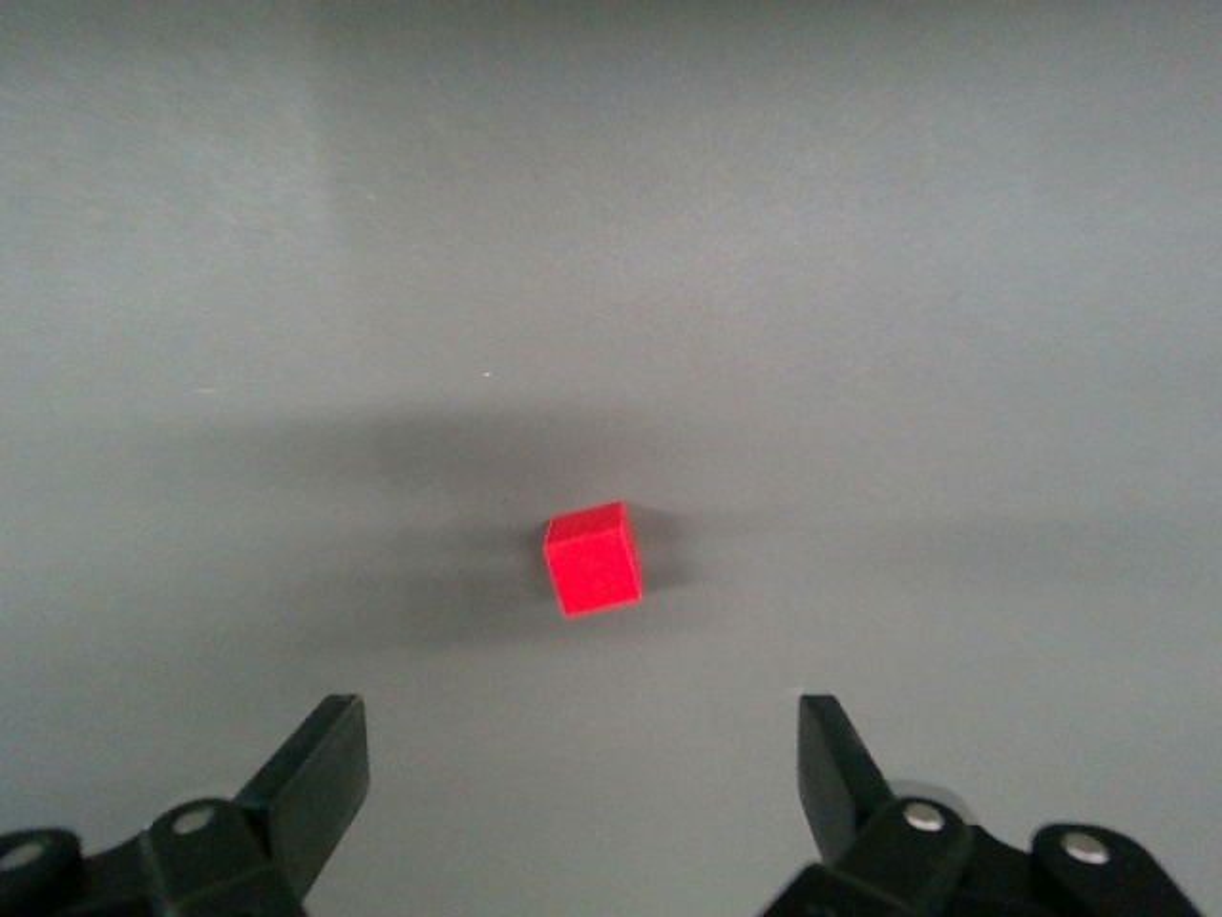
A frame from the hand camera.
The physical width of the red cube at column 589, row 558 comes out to 4 centimeters.
